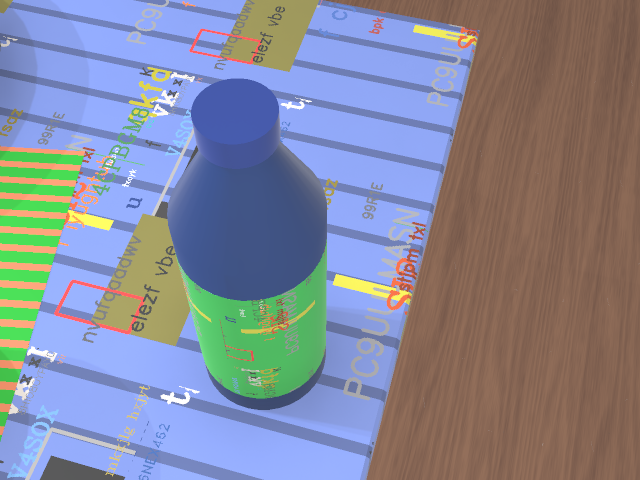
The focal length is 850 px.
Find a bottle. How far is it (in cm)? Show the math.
Pixel: (251, 249)
Opposite edges: (173, 243), (326, 243)
Apparent size = 326 - 173 = 153 px
True size ~ 6.0 cm
Distance = focal length * true size / apparent size = 850 * 6.0 / 153 = 33.3 cm
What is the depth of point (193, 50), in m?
0.569
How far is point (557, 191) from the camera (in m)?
1.578
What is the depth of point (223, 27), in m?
0.581
